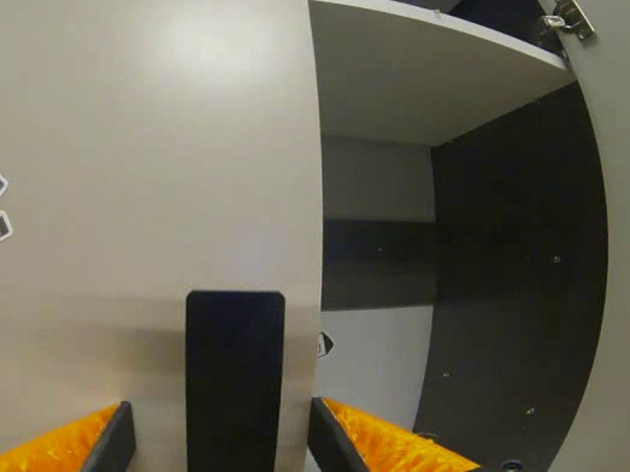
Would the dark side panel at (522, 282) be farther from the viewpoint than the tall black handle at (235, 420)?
Yes.

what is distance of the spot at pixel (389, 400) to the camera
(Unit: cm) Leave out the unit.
49.3

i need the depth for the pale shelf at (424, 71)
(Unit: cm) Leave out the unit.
27.4

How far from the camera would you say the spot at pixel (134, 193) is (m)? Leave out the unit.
0.128

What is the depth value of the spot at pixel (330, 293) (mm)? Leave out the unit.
466

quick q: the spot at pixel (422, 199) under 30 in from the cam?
Yes.

